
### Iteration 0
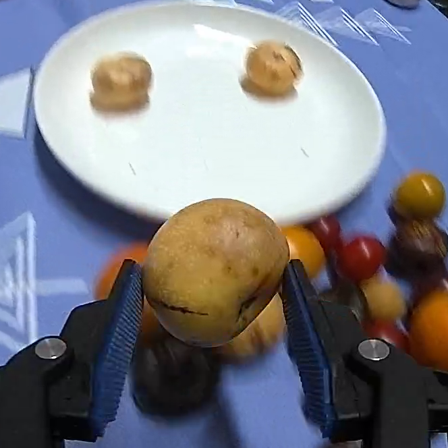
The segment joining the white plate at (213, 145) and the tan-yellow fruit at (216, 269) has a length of 188 mm.
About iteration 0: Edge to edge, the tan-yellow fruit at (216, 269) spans 38 mm.

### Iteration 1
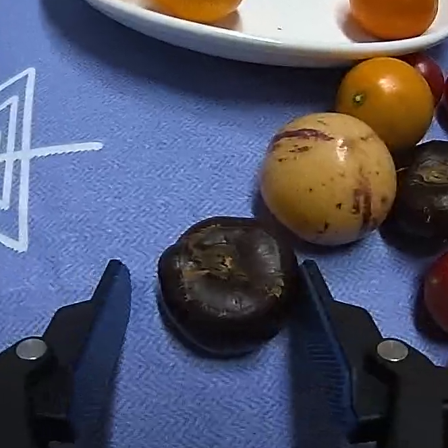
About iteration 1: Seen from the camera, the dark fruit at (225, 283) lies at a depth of 106 mm.
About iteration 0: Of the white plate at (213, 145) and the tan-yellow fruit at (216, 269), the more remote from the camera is the white plate.
